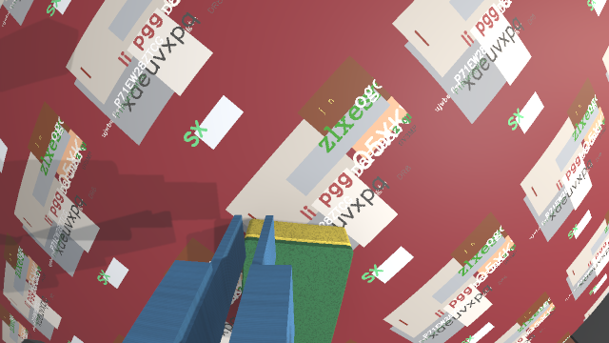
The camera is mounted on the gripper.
| the sponge at (311,272) distance from viewpoint (millimeters) | 174 |
| camera range to pixel (12,341) (millimeters) | 249 |
| dist pixel (231,29) to pixel (462,209) (millimeters) | 200 |
| sensor-to-pixel (253,41) distance (millimeters) | 164 |
| pixel (311,95) observed depth (millimeters) | 175 |
| pixel (231,29) depth value (millimeters) | 161 |
| estimated 3D distance, the sponge at (311,272) to pixel (311,95) (millimeters) | 106 |
